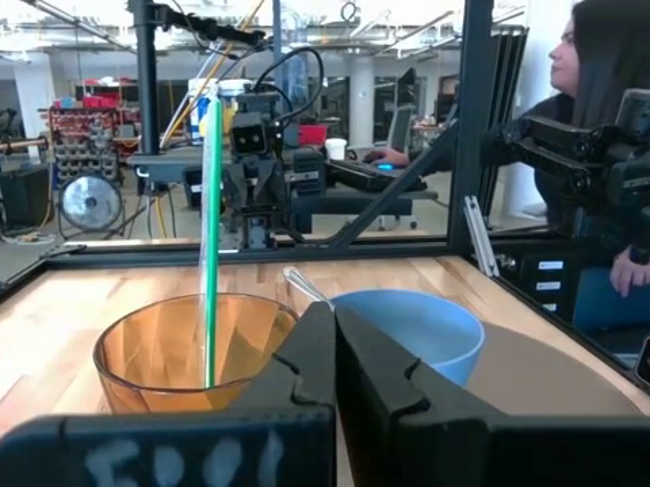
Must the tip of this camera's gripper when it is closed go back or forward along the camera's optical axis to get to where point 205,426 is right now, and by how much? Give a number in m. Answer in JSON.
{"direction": "back", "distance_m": 0.075}

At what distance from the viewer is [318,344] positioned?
0.267 ft

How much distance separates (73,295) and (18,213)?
12.117ft

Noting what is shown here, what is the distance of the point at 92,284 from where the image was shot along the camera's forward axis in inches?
21.53

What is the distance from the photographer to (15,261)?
2.789 m

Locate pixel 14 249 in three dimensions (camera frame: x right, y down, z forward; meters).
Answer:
(-2.233, 0.043, 2.988)

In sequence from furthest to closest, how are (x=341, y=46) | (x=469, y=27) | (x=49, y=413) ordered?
(x=341, y=46) > (x=469, y=27) > (x=49, y=413)

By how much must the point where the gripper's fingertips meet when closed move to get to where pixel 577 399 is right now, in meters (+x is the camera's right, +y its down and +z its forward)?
(0.196, 0.104, 0.246)

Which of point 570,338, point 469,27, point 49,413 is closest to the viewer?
point 49,413

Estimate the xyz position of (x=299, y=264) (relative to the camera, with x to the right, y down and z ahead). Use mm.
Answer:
(-36, 30, 618)

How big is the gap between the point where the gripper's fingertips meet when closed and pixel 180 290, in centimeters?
46.0

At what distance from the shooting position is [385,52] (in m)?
3.443

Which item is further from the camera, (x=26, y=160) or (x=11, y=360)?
(x=26, y=160)

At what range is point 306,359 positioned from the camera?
0.075m

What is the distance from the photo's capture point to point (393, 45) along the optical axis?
3.464m

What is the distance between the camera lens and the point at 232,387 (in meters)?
0.153

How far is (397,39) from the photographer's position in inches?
136.98

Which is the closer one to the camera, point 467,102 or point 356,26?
point 467,102

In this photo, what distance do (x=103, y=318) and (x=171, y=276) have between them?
12.0 centimetres

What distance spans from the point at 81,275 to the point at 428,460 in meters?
0.629

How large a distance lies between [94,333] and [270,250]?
267mm

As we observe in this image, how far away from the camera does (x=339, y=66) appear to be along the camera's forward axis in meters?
3.430

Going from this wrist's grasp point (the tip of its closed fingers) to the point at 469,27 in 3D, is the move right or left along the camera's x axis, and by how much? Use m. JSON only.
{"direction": "right", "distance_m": 0.218}

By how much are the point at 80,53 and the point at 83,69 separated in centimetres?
13.0

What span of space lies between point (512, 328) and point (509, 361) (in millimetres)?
68

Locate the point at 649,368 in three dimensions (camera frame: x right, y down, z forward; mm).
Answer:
(287, 111, 403)
